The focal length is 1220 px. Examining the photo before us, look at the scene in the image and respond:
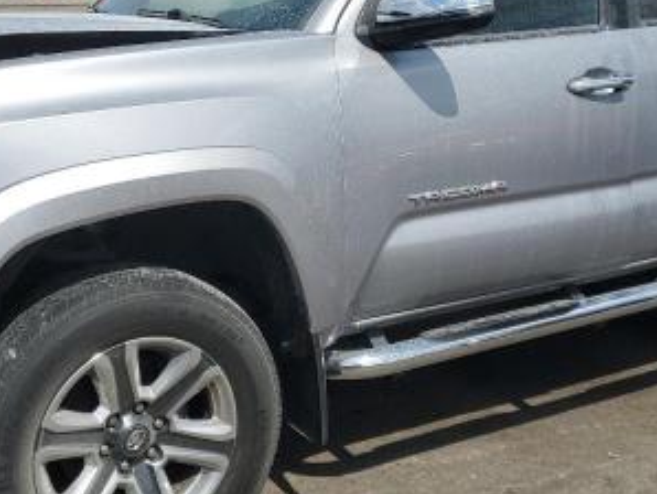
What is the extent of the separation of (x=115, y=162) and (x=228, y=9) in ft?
3.54

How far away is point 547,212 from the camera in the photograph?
3.78 m

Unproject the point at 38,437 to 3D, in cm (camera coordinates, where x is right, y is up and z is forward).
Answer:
(-69, -45, 295)

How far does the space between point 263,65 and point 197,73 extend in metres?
0.20

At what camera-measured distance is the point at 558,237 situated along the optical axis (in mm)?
3821

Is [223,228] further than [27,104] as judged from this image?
Yes

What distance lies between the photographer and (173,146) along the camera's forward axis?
9.91ft

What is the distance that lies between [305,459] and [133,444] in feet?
3.42

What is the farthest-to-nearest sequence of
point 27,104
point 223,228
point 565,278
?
1. point 565,278
2. point 223,228
3. point 27,104

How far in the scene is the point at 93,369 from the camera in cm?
301

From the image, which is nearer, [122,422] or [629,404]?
[122,422]

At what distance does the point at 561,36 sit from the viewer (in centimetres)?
381

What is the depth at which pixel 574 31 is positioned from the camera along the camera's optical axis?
3854 millimetres

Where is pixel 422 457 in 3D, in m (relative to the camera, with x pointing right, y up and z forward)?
(0.31, -0.69, 4.07)

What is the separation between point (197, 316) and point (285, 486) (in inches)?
39.0

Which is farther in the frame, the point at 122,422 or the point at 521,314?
the point at 521,314

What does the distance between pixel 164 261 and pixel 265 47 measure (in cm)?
66

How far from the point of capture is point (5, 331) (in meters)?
2.92

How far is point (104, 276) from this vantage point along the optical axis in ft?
9.94

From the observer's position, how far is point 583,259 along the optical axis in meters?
3.94

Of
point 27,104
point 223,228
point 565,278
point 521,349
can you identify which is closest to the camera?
point 27,104

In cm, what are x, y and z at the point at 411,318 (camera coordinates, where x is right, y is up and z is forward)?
(25, -21, 364)

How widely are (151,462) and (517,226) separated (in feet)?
4.30
